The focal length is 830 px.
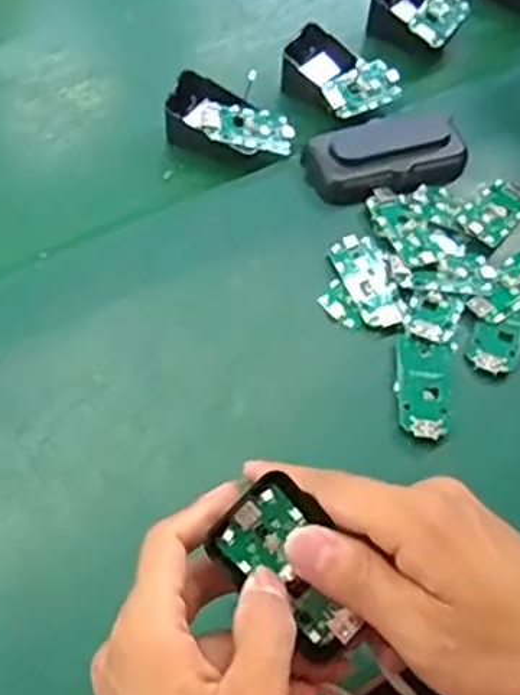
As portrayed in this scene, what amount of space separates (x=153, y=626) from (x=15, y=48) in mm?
701

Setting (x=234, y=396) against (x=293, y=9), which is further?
(x=293, y=9)

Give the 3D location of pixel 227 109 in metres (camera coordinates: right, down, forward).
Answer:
(-0.022, -0.163, 0.554)

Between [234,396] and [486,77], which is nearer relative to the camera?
[234,396]

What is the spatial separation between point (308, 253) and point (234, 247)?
4.7cm

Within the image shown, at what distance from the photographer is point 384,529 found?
0.32 meters

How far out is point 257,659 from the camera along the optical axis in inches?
11.46

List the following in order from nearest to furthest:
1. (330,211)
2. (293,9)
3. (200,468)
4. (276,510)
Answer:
(276,510) < (200,468) < (330,211) < (293,9)

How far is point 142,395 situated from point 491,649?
9.59 inches

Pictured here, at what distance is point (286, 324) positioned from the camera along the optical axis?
50.7 cm

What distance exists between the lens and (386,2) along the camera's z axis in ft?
2.04

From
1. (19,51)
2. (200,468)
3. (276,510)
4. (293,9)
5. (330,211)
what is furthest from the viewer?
(19,51)

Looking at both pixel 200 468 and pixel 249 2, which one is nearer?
pixel 200 468

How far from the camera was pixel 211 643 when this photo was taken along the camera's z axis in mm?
336

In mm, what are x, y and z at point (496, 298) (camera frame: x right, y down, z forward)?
(146, -31, 520)

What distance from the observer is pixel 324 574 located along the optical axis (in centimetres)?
31.9

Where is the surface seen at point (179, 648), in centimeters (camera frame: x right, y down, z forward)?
(-2.8, 10.2, 28.9)

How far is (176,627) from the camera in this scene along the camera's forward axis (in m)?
0.29

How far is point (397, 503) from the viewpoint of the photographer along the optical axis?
1.035ft

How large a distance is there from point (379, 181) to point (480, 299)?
10.2cm

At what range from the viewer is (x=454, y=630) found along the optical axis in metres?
0.30

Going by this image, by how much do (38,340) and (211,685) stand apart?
25.1cm

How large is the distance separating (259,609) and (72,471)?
181 mm
